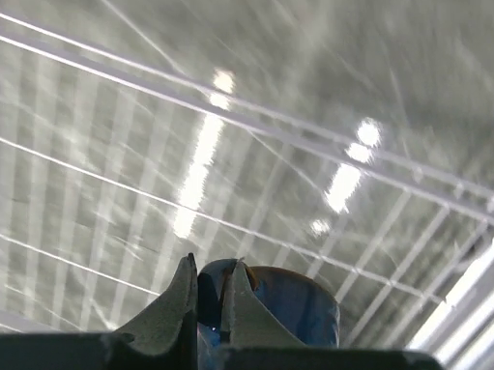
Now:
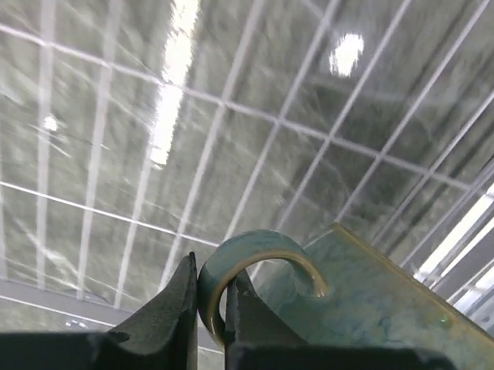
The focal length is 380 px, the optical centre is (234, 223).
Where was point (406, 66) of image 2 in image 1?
[373, 219]
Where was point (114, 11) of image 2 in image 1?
[185, 177]
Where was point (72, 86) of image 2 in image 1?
[151, 217]
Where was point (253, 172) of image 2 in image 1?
hidden
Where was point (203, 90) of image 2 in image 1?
[236, 223]
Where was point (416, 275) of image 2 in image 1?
hidden
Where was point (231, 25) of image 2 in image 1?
[258, 189]
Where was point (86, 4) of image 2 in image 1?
[168, 172]
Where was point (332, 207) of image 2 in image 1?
hidden
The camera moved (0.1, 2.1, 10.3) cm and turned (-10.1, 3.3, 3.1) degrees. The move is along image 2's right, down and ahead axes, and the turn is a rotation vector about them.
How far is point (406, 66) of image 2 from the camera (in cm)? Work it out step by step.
In image 1: (373, 219)
Lens distortion: small
Corrected for the turn = (373, 219) rotated by (10.1, -3.3, -3.1) degrees = (349, 145)
Parallax in y = 145 - 66 = 79 px
Pixels from centre = 145 - 223 = -78 px
Depth = (focal length * move down - pixels from centre * move ahead) / parallax = (380 * 2.1 - (-78) * 10.3) / 79 = (798 - (-803.4)) / 79 = 1601.4 / 79 = 20.3 cm
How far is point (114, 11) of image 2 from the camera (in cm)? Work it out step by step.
In image 1: (185, 177)
Lens distortion: small
Corrected for the turn = (185, 177) rotated by (10.1, -3.3, -3.1) degrees = (156, 110)
Parallax in y = 110 - 11 = 99 px
Pixels from centre = 110 - 223 = -113 px
Depth = (focal length * move down - pixels from centre * move ahead) / parallax = (380 * 2.1 - (-113) * 10.3) / 99 = (798 - (-1163.9)) / 99 = 1961.9 / 99 = 19.8 cm
